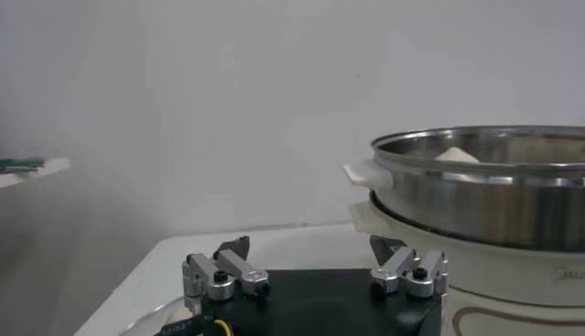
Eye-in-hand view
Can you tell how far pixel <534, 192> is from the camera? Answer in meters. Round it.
0.23
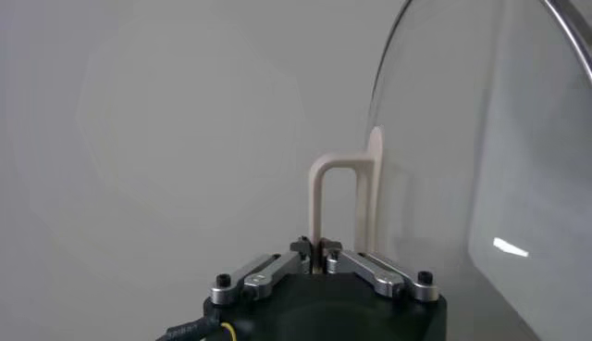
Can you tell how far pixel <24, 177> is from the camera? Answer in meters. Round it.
0.59
